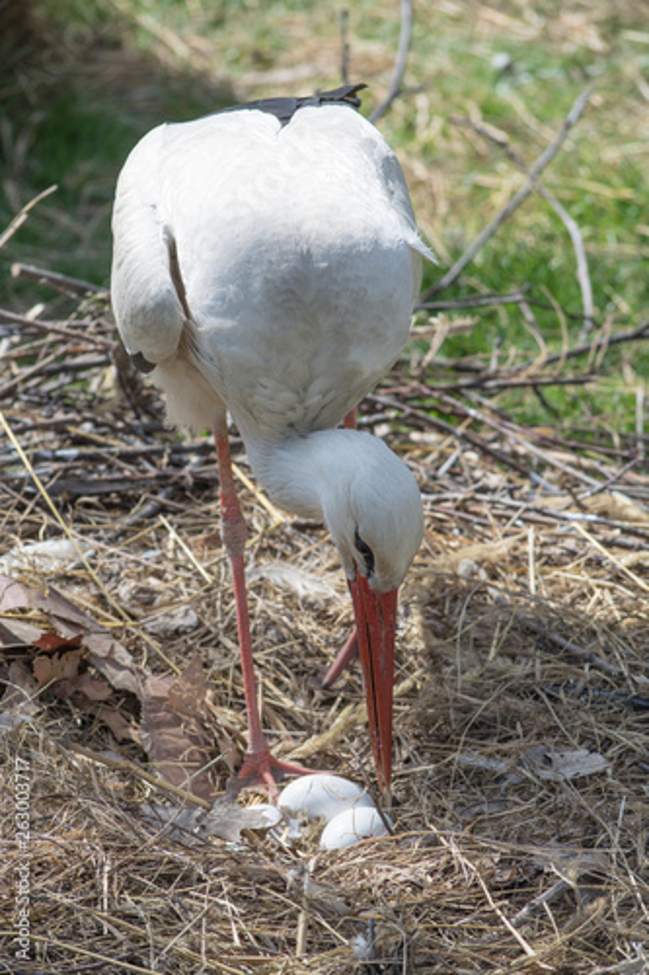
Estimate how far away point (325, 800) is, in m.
6.926
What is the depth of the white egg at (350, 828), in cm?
661.7
